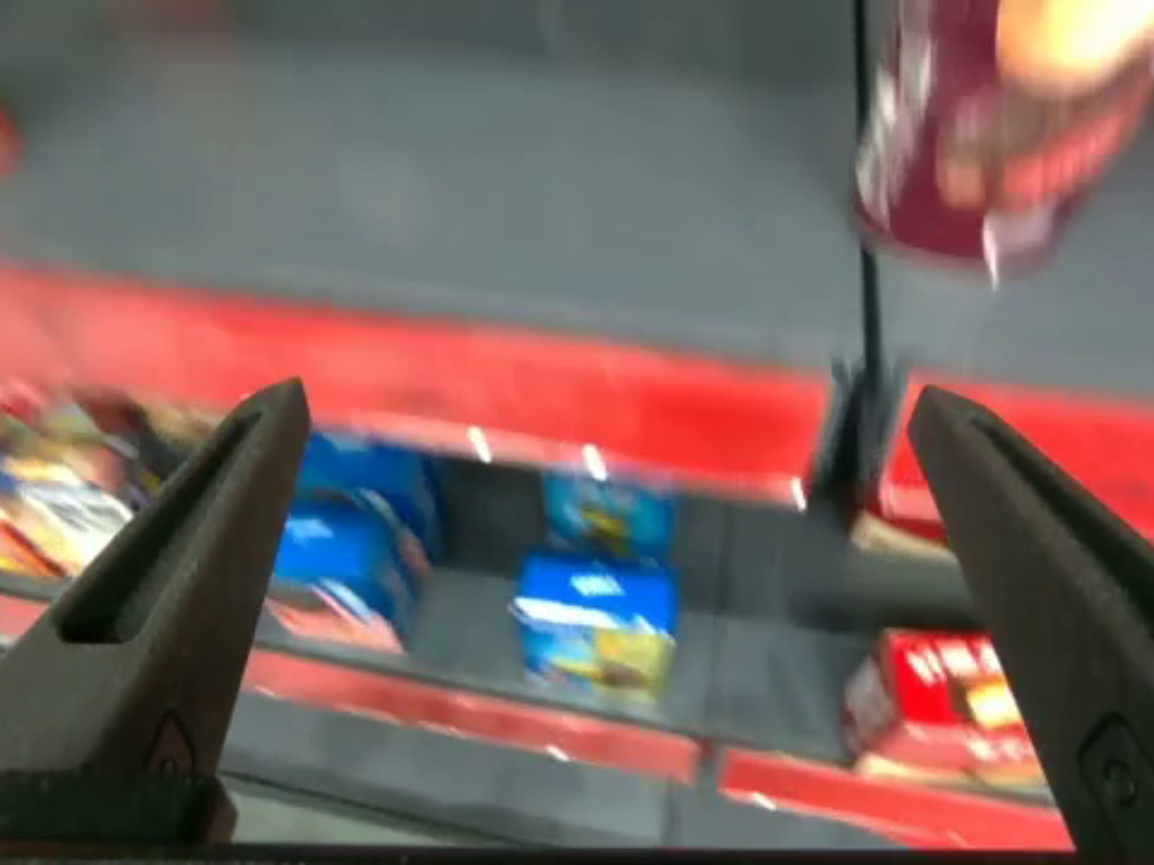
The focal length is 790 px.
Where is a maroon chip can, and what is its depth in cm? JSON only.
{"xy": [986, 147], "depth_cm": 21.1}
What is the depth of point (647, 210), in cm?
27.2
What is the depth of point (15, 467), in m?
0.550
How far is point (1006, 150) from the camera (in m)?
0.210
